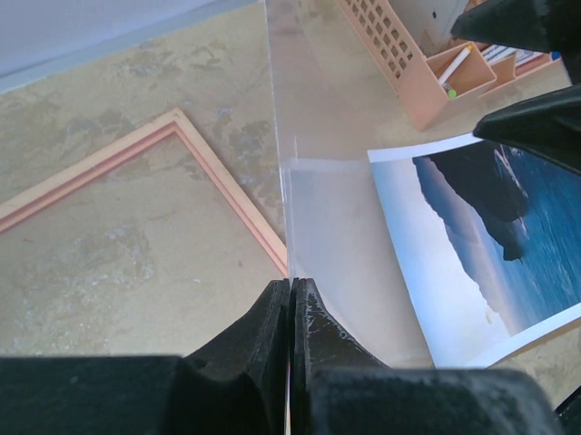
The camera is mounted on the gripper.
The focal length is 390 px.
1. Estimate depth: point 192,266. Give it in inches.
18.6
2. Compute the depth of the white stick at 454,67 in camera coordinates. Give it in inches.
20.1
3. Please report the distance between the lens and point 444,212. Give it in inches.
20.7
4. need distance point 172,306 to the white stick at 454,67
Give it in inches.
18.6
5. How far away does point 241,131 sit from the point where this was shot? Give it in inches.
20.7
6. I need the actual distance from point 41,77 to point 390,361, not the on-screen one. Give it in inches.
22.3
